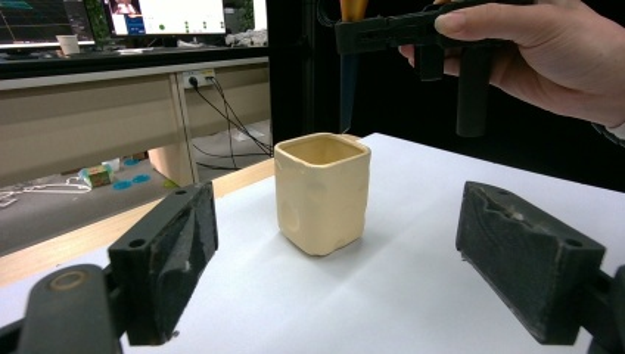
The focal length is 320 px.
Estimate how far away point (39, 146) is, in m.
1.239
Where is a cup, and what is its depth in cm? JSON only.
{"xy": [322, 193], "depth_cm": 30.5}
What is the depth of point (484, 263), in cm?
8.7
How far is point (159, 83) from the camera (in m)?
1.458
